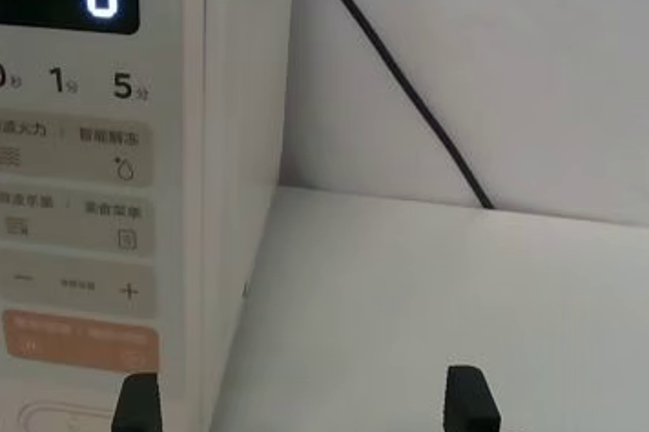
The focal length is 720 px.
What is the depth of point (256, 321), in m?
0.422
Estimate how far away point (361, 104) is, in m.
0.533
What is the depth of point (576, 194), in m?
0.538
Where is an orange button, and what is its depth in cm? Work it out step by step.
Position in the image: (37, 336)
Opposite edges: (3, 333), (157, 353)
Apparent size = √((157 - 3)² + (353 - 333)²) = 155 px
True size ≈ 5.9 cm
Depth = focal length · true size / apparent size = 720 · 5.9 / 155 = 27.4 cm
